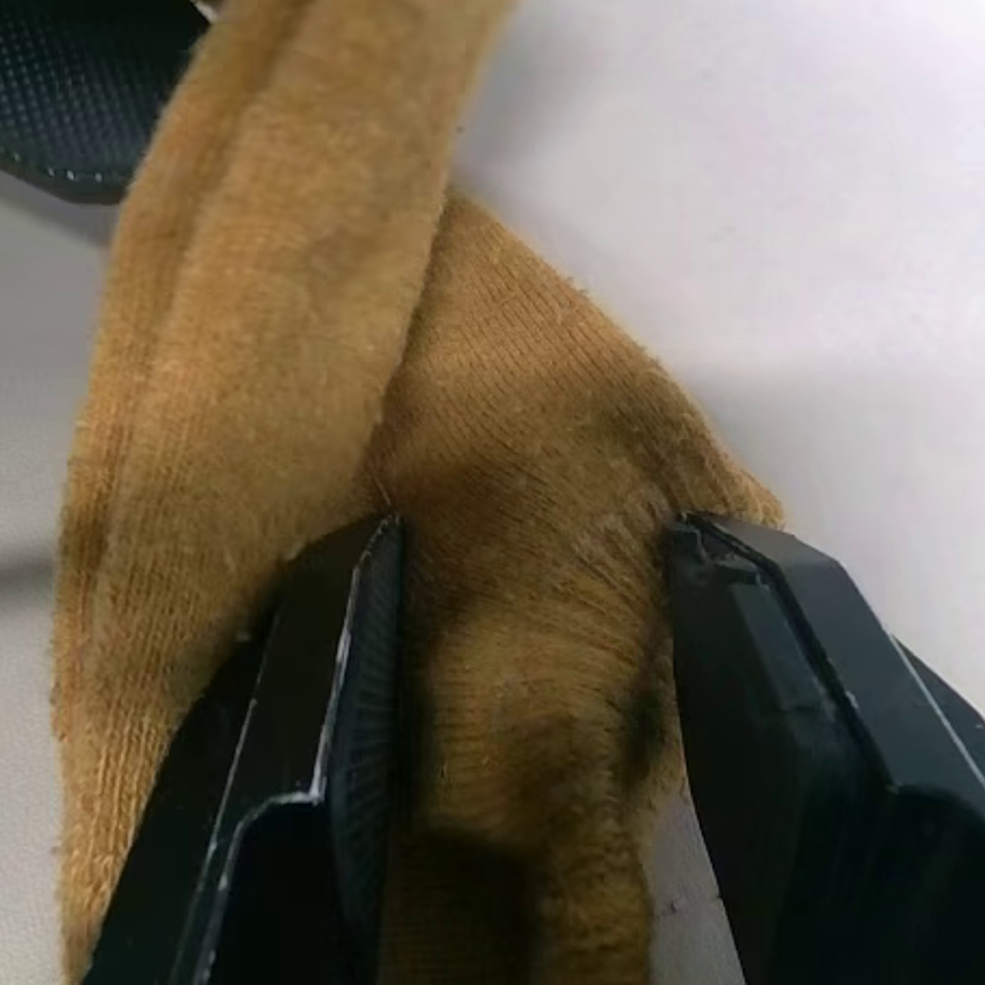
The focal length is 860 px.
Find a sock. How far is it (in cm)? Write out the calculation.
Location: (332, 345)
Edge pixels: (71, 461), (736, 466)
Apparent span = sqrt((736 - 71)**2 + (466 - 461)**2) = 665 px
True span ~ 7.2 cm
Depth = focal length * true span / apparent span = 860 * 7.2 / 665 = 9.3 cm
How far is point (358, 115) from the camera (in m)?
0.09
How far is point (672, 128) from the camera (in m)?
0.16
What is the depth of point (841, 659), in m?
0.06
